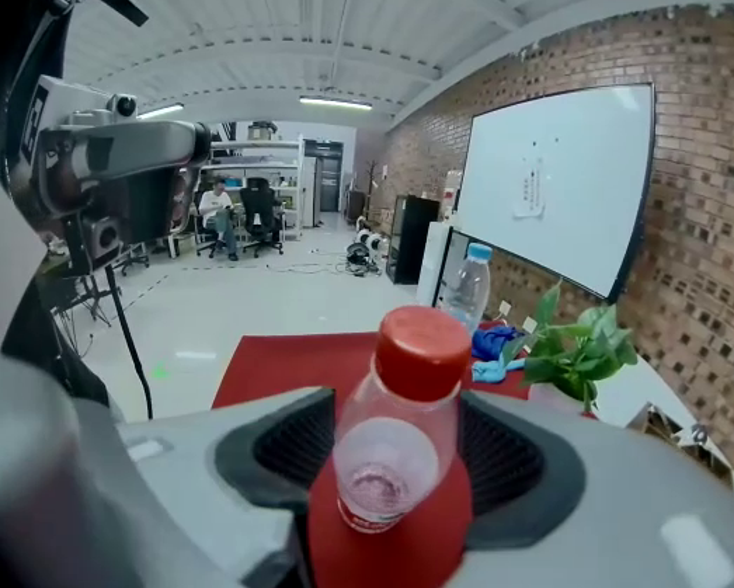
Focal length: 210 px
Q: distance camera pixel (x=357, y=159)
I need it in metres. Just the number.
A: 4.939
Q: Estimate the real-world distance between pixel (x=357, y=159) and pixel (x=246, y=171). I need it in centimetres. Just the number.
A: 269.6
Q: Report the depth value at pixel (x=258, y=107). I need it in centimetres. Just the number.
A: 318.6
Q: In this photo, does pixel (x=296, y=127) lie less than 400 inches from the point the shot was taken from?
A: Yep
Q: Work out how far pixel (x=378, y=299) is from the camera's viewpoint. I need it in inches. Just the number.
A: 91.5
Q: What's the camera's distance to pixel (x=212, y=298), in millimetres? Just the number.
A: 2093
